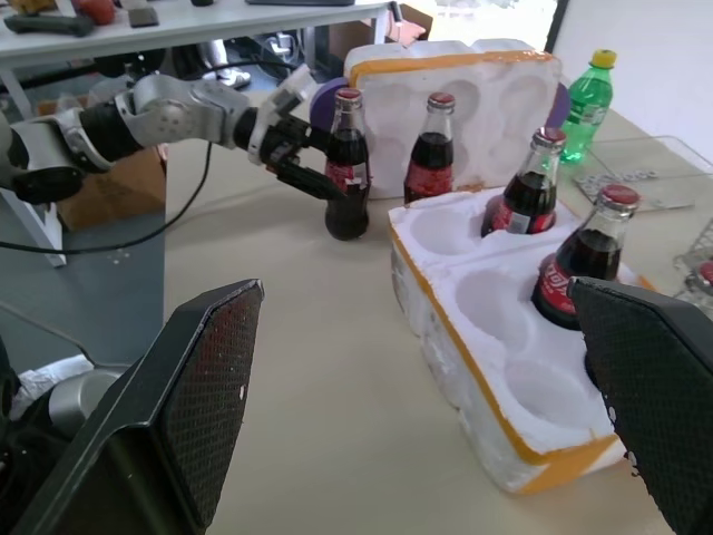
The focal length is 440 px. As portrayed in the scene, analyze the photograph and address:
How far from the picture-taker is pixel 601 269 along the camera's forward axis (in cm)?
31.8

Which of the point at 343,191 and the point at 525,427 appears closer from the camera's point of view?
the point at 525,427

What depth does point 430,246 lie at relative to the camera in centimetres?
40.8

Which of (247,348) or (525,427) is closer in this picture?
(247,348)

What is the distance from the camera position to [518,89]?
51.2cm

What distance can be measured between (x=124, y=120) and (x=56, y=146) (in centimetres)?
7.0

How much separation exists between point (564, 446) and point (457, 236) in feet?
0.706

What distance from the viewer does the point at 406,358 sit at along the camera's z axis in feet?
1.381

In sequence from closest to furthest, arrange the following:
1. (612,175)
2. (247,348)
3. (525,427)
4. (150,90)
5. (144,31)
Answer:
(247,348)
(525,427)
(150,90)
(612,175)
(144,31)

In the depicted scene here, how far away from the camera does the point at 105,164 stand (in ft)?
1.481

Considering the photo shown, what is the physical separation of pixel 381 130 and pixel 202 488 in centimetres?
50.0

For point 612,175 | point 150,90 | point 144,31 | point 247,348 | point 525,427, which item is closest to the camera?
point 247,348

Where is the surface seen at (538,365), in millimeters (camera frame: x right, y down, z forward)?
(136, 71, 319)

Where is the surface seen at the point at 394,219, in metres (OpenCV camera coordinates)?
(0.040, -0.045, 0.408)

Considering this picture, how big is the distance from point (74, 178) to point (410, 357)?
1.244 ft

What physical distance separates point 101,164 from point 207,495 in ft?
1.543

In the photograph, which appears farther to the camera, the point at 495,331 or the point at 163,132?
the point at 163,132

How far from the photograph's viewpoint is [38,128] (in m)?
0.419

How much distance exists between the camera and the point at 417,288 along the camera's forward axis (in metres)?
0.381

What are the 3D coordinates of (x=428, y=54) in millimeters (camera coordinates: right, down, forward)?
(87, -242, 494)

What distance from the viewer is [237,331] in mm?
84

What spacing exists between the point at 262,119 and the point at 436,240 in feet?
0.687

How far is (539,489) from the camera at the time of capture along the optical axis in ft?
1.032
